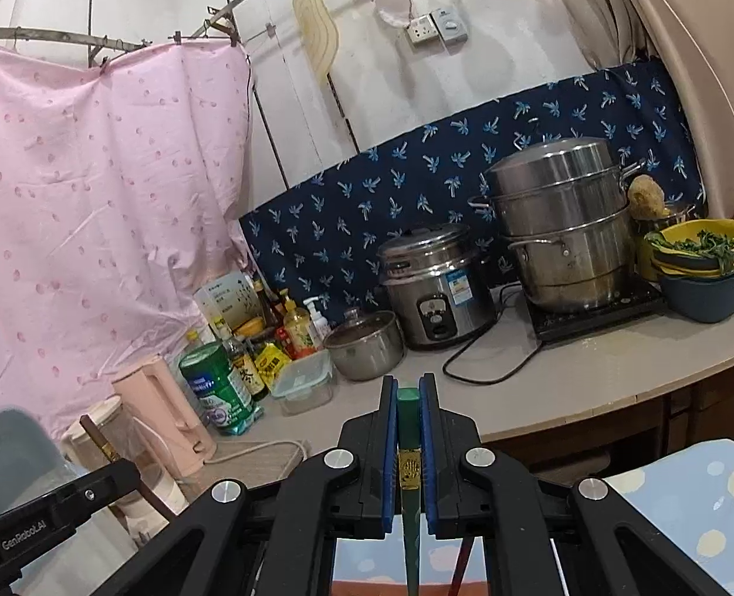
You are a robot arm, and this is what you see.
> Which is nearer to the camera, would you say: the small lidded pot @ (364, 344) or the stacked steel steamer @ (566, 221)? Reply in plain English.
The stacked steel steamer is closer to the camera.
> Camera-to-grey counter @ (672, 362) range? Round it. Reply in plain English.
42 centimetres or so.
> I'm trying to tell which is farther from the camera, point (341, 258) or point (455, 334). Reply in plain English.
Point (341, 258) lies farther out.
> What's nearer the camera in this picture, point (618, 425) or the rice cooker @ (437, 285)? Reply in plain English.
Pretty sure it's point (618, 425).
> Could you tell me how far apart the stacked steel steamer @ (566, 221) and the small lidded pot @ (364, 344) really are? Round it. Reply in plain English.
Roughly 50 centimetres.
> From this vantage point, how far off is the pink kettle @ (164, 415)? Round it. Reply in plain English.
It's about 61 centimetres away.
